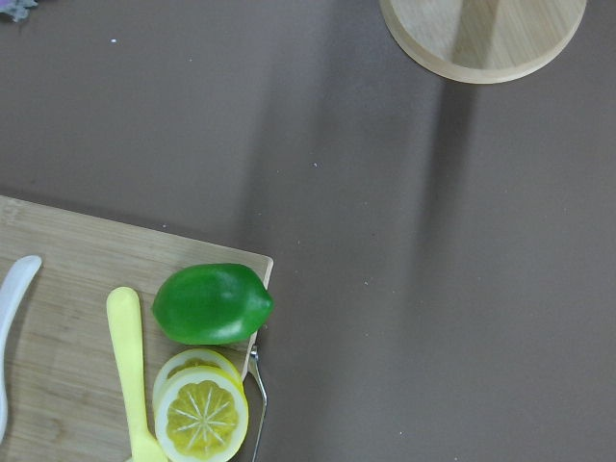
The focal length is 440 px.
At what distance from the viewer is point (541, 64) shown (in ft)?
1.04

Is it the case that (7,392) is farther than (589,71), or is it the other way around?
(589,71)

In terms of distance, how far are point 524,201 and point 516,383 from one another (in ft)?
0.41

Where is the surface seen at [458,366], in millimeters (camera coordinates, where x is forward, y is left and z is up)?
(302, -101, -93)

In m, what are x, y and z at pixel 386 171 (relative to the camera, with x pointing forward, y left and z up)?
(0.318, -0.055, 0.041)

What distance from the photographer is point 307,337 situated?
1.011ft

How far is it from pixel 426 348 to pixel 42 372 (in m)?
0.26

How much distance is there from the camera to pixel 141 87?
1.091 feet

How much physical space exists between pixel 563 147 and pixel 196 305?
0.27 m

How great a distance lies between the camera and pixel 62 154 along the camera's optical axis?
330mm

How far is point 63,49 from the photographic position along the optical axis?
339 millimetres

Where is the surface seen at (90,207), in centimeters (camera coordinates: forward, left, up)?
(32.4, 15.9, 1.6)

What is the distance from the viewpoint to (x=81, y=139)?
330 mm

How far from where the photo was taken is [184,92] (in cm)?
33.0

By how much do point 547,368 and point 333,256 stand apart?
162 millimetres

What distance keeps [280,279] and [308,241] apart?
33mm

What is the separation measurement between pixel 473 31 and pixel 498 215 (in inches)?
5.17

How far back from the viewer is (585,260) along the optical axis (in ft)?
1.00

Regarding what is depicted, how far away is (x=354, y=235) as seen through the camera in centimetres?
31.4

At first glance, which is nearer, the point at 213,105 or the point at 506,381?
the point at 506,381
